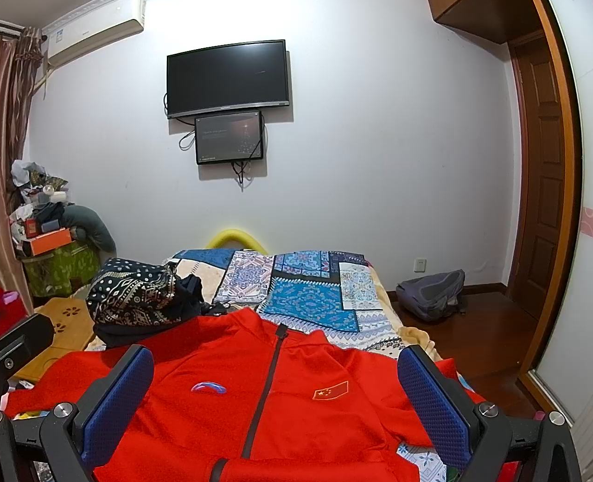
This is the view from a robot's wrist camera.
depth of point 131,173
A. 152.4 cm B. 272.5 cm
A
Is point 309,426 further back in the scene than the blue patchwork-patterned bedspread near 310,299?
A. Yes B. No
B
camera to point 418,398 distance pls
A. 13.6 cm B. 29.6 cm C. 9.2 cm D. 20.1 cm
C
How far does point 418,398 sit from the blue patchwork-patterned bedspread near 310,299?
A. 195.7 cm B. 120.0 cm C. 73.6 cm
C
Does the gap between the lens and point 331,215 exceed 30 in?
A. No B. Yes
B
